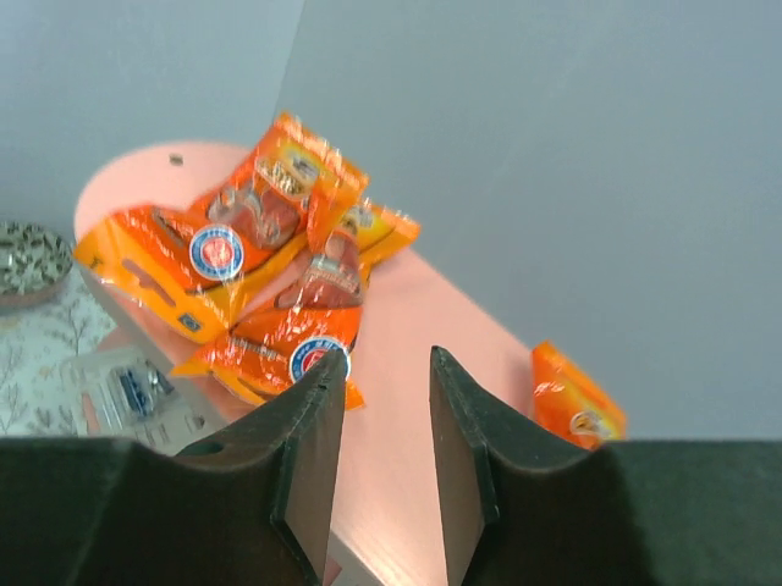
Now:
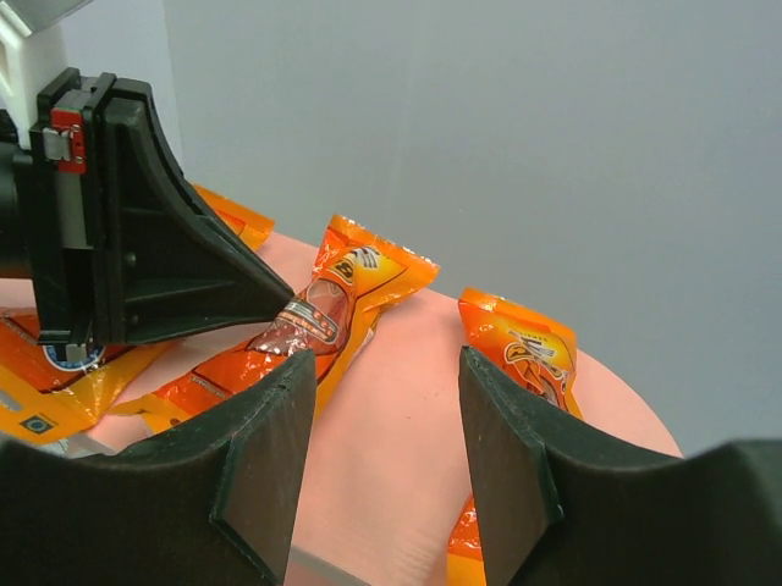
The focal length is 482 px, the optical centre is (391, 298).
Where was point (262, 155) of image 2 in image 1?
[358, 123]
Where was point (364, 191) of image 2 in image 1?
[448, 195]
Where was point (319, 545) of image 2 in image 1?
[355, 543]
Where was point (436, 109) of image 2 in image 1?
[553, 147]
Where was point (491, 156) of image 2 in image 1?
[589, 213]
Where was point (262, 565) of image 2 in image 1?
on the gripper
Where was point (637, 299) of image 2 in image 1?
[677, 399]
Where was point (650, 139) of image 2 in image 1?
[756, 258]
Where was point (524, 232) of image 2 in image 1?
[592, 295]
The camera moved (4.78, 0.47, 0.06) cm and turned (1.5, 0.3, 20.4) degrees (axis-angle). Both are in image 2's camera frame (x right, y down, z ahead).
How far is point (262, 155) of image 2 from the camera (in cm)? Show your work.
Match in image 1: (358, 123)
Lens distortion: small
With the camera's turn undone = (358, 123) rotated by (-1.5, -0.3, -20.4) degrees = (300, 159)
Disparity in x = 300 - 262 = 38 px
Pixels from centre = 300 - 391 = -91 px
Depth = (focal length * move right - pixels from centre * move ahead) / disparity = (482 * 4.78 - (-91) * 0.06) / 38 = (2303.96 - (-5.46)) / 38 = 2309.42 / 38 = 60.8 cm
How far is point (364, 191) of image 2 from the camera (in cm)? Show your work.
Match in image 1: (448, 195)
Lens distortion: small
With the camera's turn undone = (448, 195) rotated by (-1.5, -0.3, -20.4) degrees = (408, 195)
Disparity in x = 408 - 364 = 44 px
Pixels from centre = 408 - 391 = 17 px
Depth = (focal length * move right - pixels from centre * move ahead) / disparity = (482 * 4.78 - 17 * 0.06) / 44 = (2303.96 - 1.02) / 44 = 2302.94 / 44 = 52.3 cm
